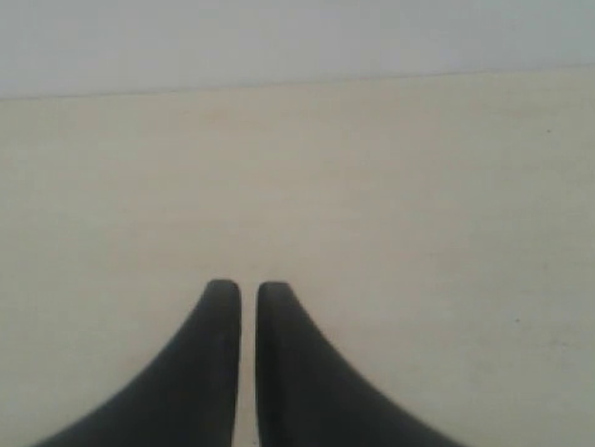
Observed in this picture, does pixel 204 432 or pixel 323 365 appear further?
pixel 323 365

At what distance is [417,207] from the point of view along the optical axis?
45.5 cm

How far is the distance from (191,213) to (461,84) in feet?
1.04

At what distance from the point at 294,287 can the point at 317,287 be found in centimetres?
1.4

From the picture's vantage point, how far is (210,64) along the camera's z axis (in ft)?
2.02

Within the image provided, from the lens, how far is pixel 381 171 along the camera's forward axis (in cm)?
49.6

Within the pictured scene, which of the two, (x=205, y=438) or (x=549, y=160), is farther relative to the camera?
(x=549, y=160)

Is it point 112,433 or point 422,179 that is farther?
point 422,179

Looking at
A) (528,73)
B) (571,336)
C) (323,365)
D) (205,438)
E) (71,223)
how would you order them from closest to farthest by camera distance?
(205,438), (323,365), (571,336), (71,223), (528,73)

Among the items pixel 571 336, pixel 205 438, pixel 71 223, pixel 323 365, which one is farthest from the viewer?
pixel 71 223

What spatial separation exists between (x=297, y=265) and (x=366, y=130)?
0.19 m

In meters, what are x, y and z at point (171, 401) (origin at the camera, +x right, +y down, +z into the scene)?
(-0.015, 0.021, 0.074)

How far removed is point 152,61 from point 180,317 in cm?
33.5

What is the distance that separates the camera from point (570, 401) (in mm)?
319

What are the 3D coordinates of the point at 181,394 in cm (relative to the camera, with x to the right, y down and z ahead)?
(-1.4, 2.1, 7.6)

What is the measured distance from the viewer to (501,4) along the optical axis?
0.59 metres

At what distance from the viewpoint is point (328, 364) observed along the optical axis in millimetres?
87

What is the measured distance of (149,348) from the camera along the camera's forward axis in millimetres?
353

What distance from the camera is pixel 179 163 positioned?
0.52 m

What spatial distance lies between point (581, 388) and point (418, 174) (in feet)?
0.69

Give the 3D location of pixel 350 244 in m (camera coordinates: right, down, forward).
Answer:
(0.035, 0.014, 0.422)

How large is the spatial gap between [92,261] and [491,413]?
0.861 feet

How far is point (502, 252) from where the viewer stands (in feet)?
1.35
